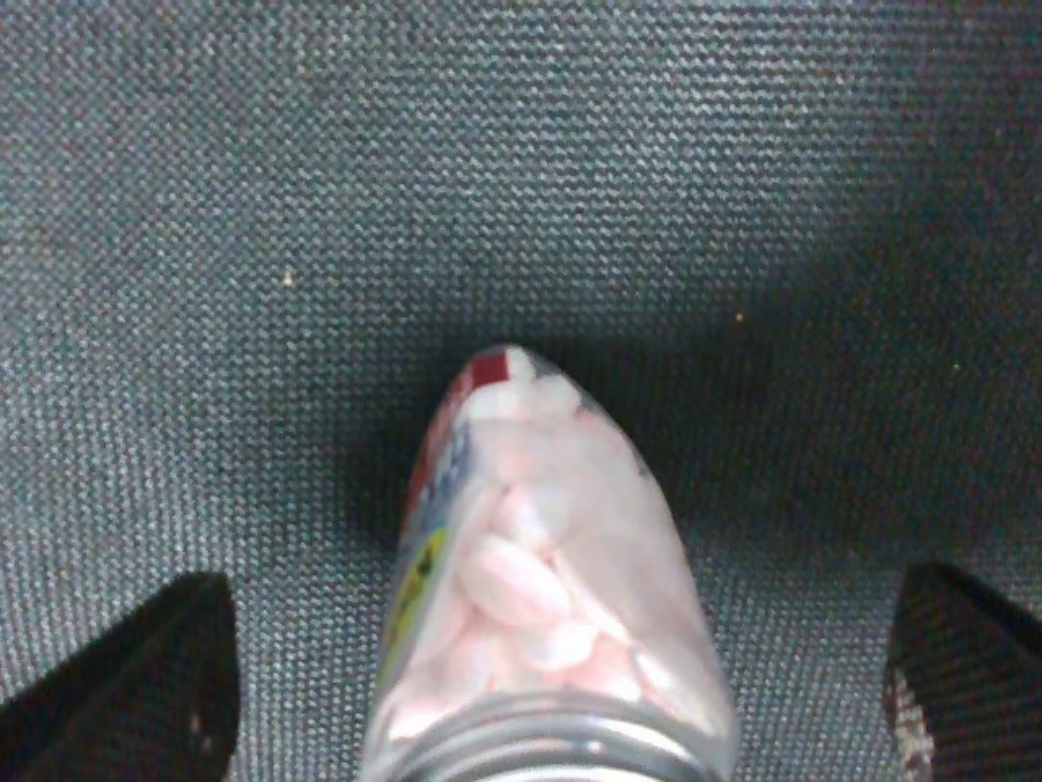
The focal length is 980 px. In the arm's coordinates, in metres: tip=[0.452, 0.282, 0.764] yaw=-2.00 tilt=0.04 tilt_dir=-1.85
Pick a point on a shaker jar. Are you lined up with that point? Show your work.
Shaker jar: pixel (547, 652)
Where the gripper would land: (541, 502)
Offset right in the image ~ -0.002 m
Offset up in the image ~ 0.019 m, ignoring height (the point only appears below the landing spot because of the viewpoint)
Image right, in the arm's axes = (cos(yaw), sin(yaw)) = (cos(-2.00), sin(-2.00)) = (-0.416, -0.909)
Image up, in the arm's axes = (-sin(yaw), cos(yaw)) = (0.909, -0.416)
Move = offset right * image right + offset up * image up = -0.002 * (-0.416, -0.909) + 0.019 * (0.909, -0.416) = (0.018, -0.006) m
Target = tip + move = (0.452, 0.282) + (0.018, -0.006) = (0.470, 0.276) m
Distance to move = sqrt(0.018**2 + (-0.006)**2) = 0.019 m
Lined up (within 0.02 m)? 0.019 < 0.02, so yes
